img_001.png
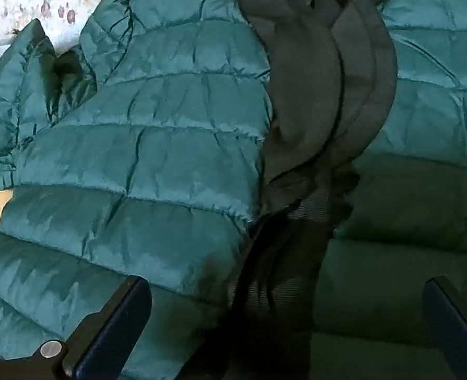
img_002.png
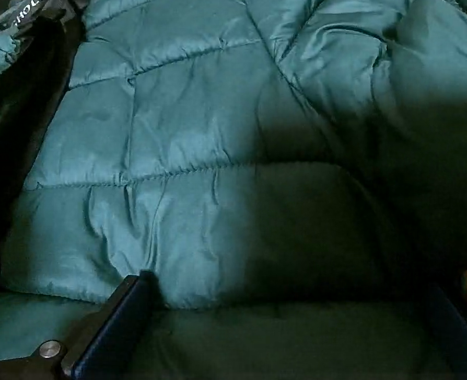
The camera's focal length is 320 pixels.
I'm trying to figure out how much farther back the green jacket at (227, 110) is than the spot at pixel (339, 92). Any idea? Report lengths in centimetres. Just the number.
2.3
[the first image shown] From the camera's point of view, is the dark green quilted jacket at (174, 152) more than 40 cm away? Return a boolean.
false
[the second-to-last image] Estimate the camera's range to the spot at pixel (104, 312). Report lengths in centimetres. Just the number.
8.7
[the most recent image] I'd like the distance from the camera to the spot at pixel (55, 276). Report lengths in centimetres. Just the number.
10.9
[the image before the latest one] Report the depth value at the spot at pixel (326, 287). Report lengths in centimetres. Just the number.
12.9
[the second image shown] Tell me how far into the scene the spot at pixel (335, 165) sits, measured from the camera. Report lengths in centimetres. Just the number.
9.3
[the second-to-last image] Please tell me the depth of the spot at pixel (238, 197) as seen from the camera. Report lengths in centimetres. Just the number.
17.2
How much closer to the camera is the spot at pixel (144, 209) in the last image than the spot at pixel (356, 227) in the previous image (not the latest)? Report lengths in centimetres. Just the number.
3.1
